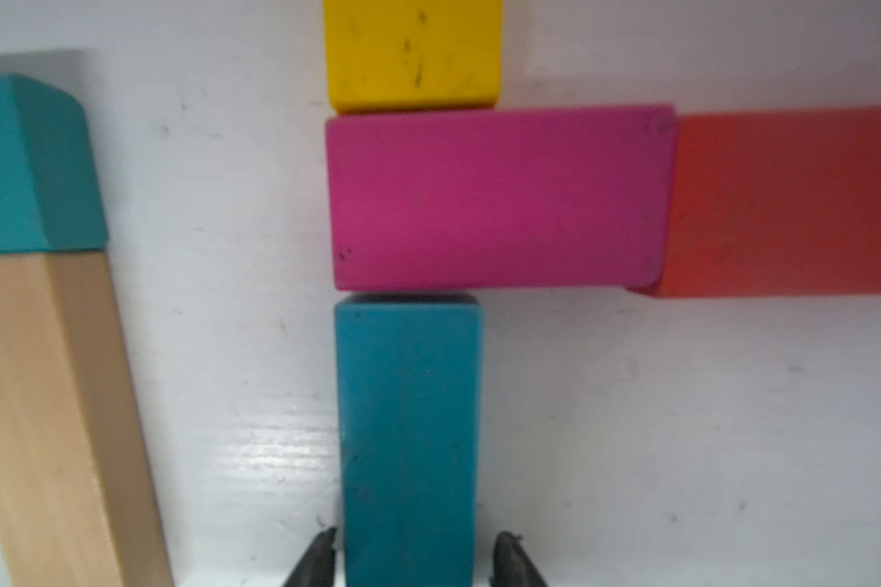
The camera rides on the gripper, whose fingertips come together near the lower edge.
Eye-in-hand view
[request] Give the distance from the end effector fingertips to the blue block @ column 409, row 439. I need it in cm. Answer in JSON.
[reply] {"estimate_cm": 3.4}
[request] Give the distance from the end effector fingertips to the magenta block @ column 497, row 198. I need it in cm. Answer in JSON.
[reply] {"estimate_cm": 7.9}
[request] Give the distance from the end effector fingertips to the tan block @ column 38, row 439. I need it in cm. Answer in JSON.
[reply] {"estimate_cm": 9.3}
